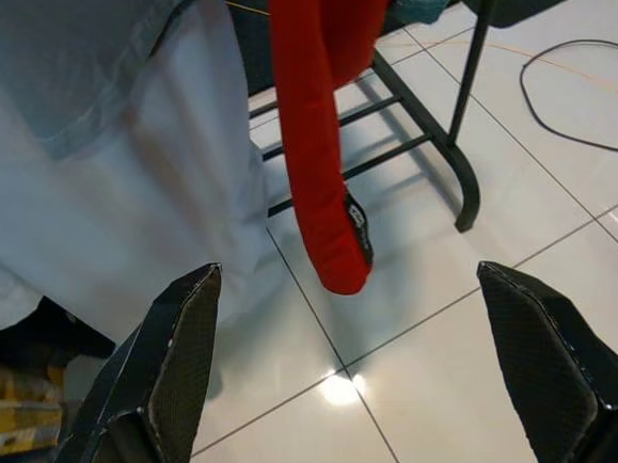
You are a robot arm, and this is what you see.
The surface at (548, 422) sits 7.7 centimetres from the camera.
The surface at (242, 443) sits 67.8 centimetres from the camera.
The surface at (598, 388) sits 6.6 centimetres from the camera.
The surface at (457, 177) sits 81.7 centimetres from the camera.
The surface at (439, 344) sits 71.9 centimetres from the camera.
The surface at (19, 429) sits 66.4 centimetres from the camera.
